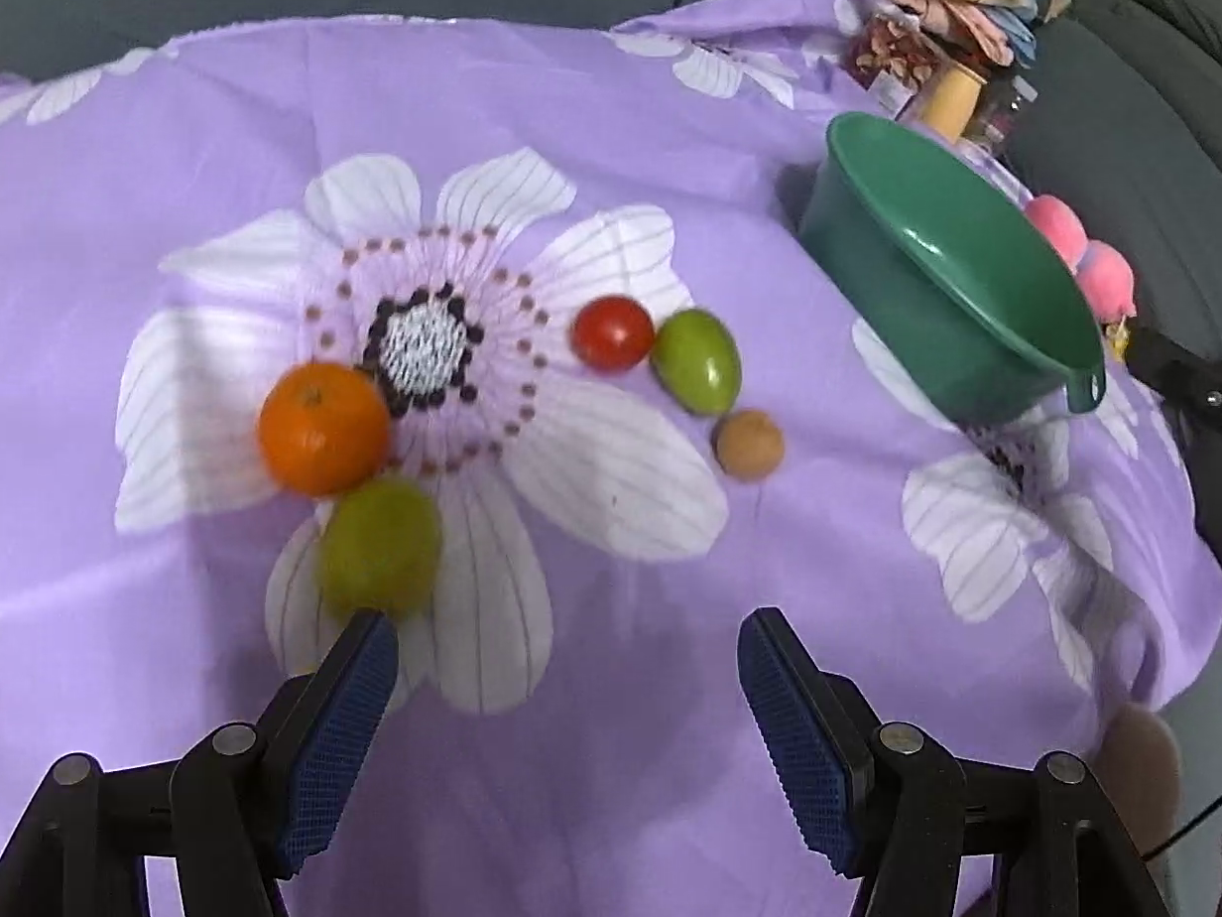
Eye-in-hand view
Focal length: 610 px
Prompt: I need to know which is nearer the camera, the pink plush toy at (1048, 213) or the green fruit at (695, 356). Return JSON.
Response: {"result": "green fruit"}

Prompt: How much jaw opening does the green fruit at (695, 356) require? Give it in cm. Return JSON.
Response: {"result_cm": 4.0}

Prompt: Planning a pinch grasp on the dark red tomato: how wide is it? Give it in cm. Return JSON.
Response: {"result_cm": 3.2}

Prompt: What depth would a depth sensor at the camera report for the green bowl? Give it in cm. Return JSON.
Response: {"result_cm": 21.8}

